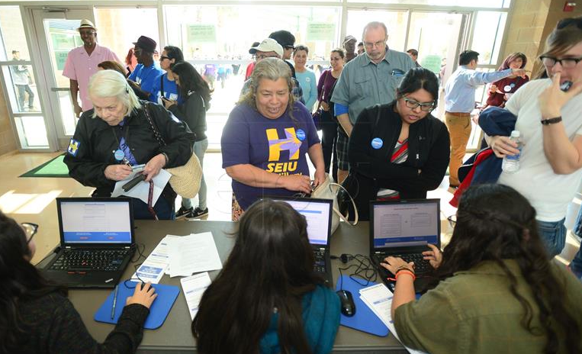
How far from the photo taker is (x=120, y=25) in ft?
15.6

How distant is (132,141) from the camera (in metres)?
1.70

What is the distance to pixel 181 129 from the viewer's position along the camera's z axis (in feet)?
6.03

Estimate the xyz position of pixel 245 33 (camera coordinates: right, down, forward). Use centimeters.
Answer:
(-65, -205, 470)

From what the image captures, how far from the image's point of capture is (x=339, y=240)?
1632 millimetres

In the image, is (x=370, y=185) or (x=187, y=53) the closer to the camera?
(x=370, y=185)

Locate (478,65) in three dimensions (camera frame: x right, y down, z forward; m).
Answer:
(2.82, -1.67, 4.96)

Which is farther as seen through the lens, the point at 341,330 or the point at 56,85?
the point at 56,85

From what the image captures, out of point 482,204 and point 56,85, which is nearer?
point 482,204

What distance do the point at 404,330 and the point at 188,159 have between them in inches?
54.6

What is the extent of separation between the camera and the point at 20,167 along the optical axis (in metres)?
4.47

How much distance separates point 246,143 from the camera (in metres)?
1.67

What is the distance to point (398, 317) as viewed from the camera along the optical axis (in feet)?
3.52

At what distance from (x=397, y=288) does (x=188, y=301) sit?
773mm

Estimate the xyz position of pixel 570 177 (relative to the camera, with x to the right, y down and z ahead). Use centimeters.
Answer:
(115, 0, 136)

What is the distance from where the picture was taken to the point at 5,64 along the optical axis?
465cm

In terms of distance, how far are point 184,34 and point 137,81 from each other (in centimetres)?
155

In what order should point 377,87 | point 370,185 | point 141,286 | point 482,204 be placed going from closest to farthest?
point 482,204 < point 141,286 < point 370,185 < point 377,87

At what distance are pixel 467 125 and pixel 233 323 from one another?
3989mm

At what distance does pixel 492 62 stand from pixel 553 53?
4384 millimetres

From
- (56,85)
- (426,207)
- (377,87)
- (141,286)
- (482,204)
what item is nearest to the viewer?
(482,204)

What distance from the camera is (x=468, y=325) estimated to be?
92cm
